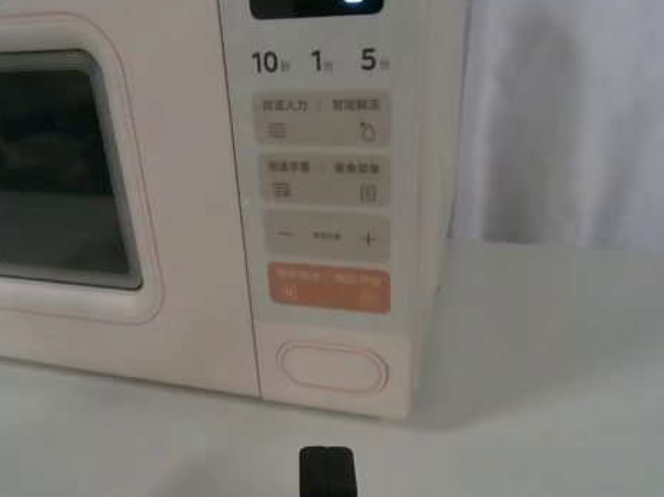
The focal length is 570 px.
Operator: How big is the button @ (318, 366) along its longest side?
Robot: 5.4 centimeters
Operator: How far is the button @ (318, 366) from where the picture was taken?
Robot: 28.8 centimeters
